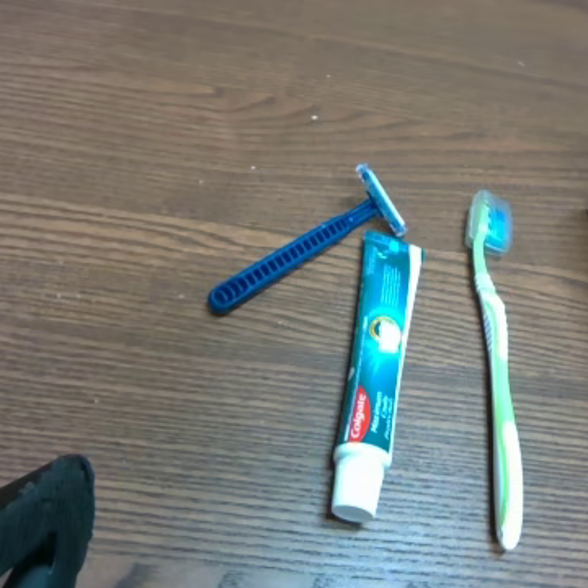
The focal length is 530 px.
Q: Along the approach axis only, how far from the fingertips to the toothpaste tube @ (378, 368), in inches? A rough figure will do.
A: The toothpaste tube @ (378, 368): 5 inches.
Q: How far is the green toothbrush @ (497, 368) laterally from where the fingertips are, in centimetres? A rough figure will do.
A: It's 6 centimetres right.
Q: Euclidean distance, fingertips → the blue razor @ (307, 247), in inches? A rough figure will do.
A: About 7 inches.
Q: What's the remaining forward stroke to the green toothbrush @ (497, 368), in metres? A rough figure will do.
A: About 0.14 metres along the axis.
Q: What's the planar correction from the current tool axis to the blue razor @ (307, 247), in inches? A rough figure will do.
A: Shift 1 inch left and 1 inch down.
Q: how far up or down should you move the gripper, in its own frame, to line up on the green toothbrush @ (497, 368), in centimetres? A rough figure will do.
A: Go 7 centimetres down.
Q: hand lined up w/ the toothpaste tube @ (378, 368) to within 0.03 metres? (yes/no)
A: no
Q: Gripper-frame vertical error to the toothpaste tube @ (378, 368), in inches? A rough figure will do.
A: You'd move 2 inches down.
